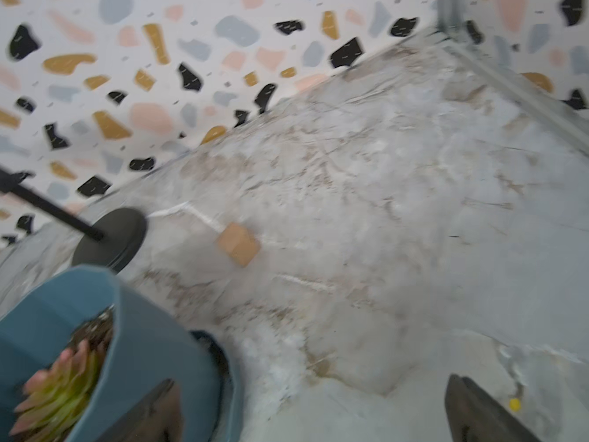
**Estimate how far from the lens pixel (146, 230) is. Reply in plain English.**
Seen from the camera, pixel (146, 230) lies at a depth of 432 millimeters.

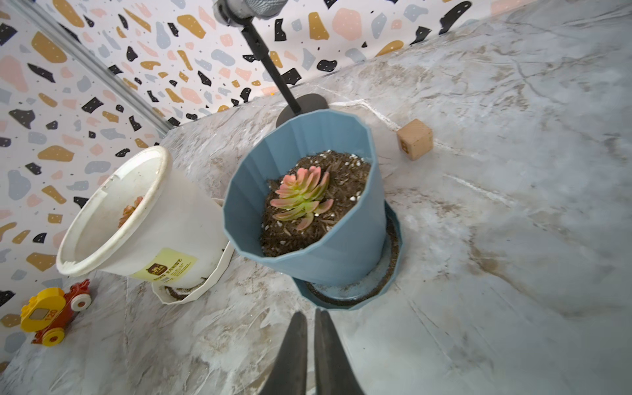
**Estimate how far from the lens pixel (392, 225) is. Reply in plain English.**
Seen from the camera, pixel (392, 225) lies at a depth of 237 millimeters.

